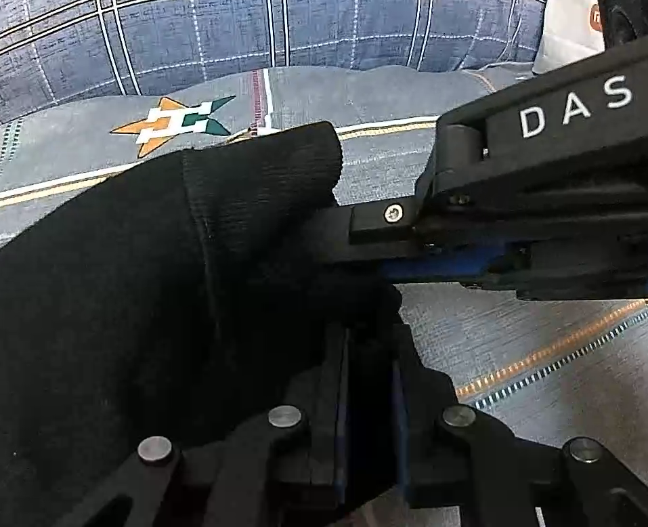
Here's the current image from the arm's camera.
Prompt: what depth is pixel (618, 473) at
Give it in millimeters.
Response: ~56 millimeters.

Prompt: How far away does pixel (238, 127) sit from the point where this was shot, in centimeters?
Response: ~30 centimeters.

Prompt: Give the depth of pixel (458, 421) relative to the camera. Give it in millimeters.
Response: ~76 millimeters.

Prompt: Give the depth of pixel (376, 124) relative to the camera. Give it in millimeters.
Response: ~311 millimeters.

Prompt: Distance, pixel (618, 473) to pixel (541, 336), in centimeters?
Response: ~17 centimeters.

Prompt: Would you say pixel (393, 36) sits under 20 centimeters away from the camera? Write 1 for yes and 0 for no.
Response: 0

